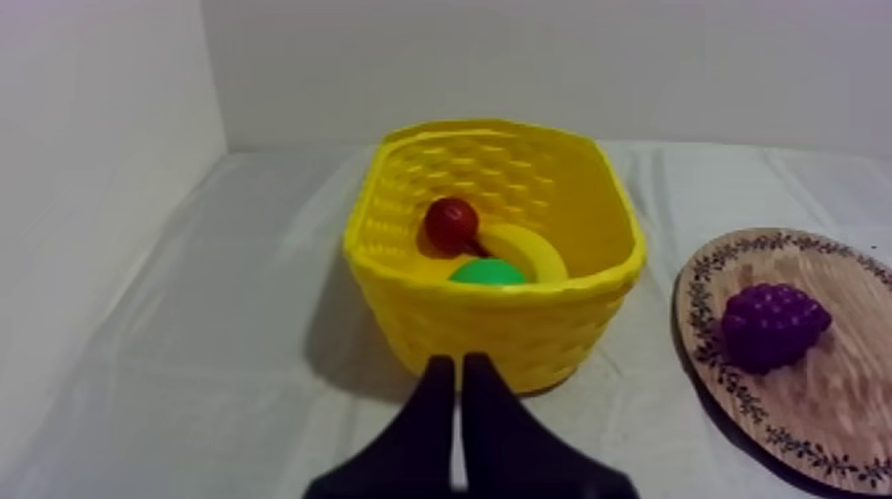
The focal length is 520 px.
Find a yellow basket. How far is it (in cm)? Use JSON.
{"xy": [531, 325], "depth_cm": 27.4}
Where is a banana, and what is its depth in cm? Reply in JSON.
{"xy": [524, 248], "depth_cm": 43.2}
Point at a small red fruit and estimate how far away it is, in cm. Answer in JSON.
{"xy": [451, 222], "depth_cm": 43.9}
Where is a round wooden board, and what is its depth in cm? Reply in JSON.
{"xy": [823, 400], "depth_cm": 28.4}
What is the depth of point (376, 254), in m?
0.369
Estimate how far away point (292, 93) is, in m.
0.663
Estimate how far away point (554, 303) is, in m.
0.263
